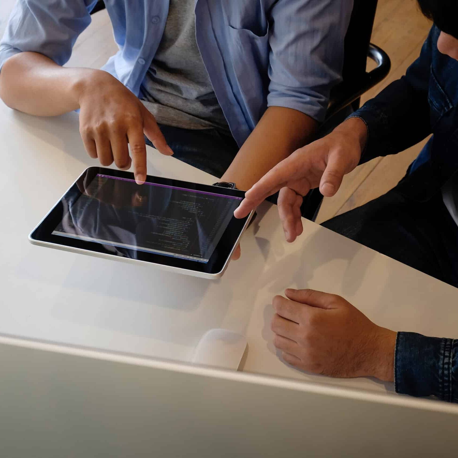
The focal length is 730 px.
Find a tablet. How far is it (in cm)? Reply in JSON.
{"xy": [146, 222], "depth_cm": 89.6}
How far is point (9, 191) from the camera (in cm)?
100.7
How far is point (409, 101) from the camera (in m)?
1.147
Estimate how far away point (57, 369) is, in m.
0.622
